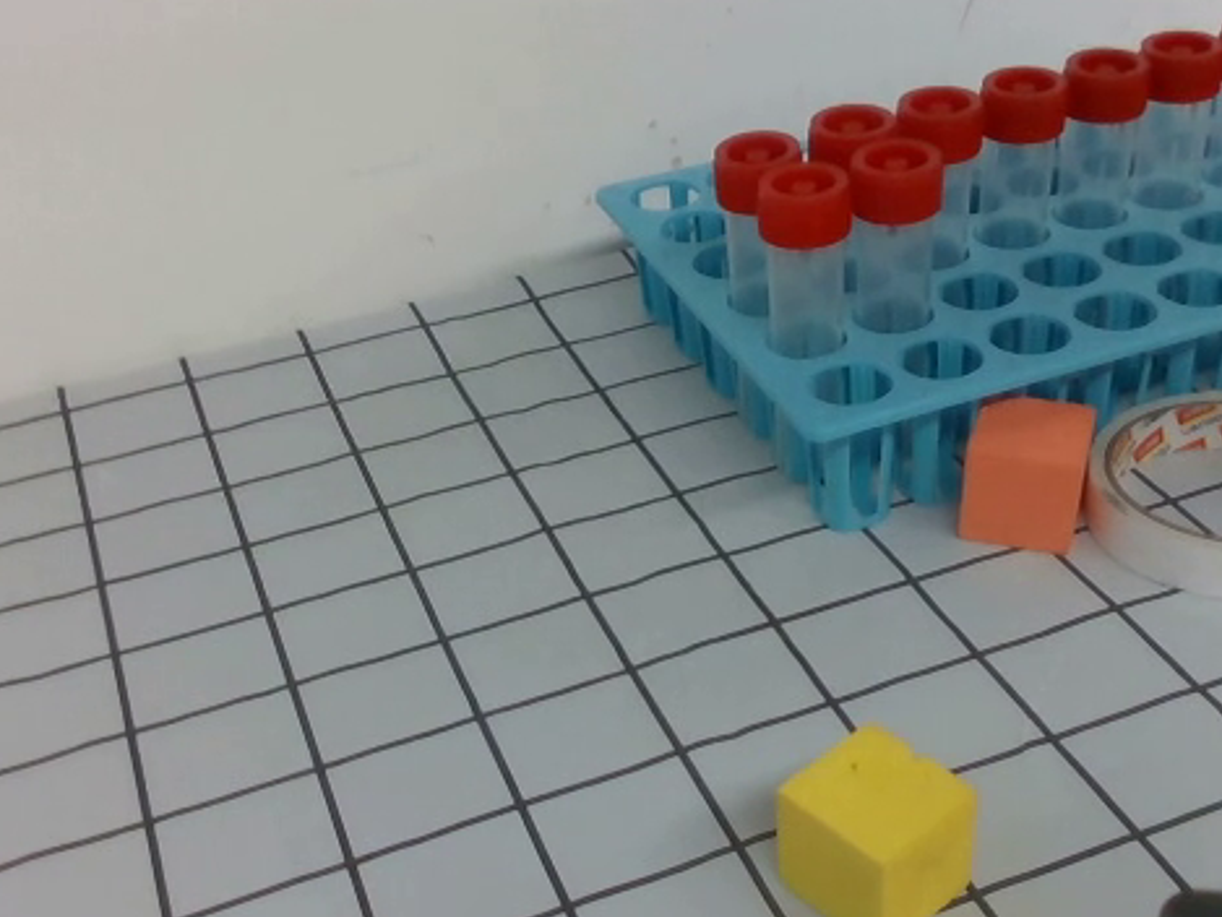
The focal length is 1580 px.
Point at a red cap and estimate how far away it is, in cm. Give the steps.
Pixel: (1025, 102)
Edges: (986, 105), (1064, 105)
Size in the image = 1064 - 986 = 78 px
Real size ≈ 2.6 cm
Distance = focal length × real size / size in the image = 1580 × 2.6 / 78 = 52.7 cm
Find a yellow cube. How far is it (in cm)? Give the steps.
Pixel: (876, 819)
Edges: (800, 771), (954, 897)
Size in the image = √((954 - 800)² + (897 - 771)²) = 199 px
Real size ≈ 5.0 cm
Distance = focal length × real size / size in the image = 1580 × 5.0 / 199 = 39.7 cm
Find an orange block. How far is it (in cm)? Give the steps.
Pixel: (1025, 454)
Edges: (1014, 546), (1036, 400)
Size in the image = √((1036 - 1014)² + (546 - 400)²) = 148 px
Real size ≈ 4.8 cm
Distance = focal length × real size / size in the image = 1580 × 4.8 / 148 = 51.2 cm
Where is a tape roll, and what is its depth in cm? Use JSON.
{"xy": [1218, 566], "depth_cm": 48.8}
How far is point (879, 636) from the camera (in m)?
0.486
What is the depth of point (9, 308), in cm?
61.2
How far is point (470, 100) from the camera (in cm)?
64.6
